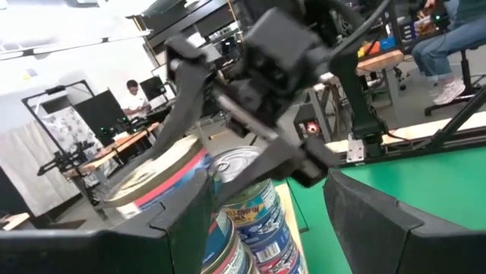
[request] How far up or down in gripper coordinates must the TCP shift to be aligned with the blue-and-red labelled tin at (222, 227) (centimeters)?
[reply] Down: 8.6 cm.
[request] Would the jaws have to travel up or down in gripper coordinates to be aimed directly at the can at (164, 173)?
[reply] Down.
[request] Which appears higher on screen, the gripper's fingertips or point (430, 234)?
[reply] The gripper's fingertips.
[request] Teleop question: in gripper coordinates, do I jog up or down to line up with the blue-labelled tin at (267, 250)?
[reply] Down.
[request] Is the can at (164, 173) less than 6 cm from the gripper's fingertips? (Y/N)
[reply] N.
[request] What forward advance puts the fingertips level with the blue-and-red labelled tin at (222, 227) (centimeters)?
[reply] Approximately 7.4 cm.
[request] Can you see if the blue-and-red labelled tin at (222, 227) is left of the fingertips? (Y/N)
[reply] Y.
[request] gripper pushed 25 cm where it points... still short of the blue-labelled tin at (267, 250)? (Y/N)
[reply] N.
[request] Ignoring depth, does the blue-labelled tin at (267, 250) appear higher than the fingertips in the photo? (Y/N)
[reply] N.
